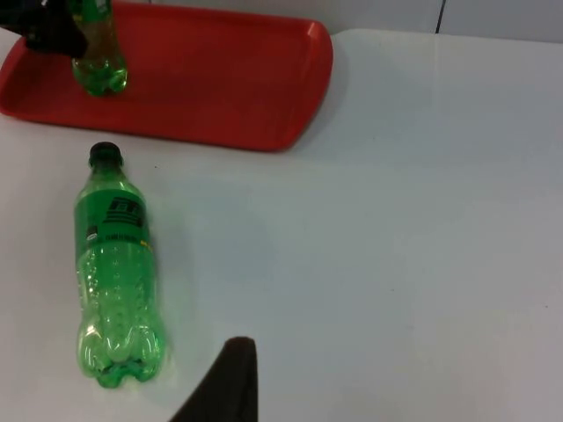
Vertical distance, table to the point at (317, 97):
1.8 centimeters.
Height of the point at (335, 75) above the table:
0.0 centimeters.
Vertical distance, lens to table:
39.2 centimeters.
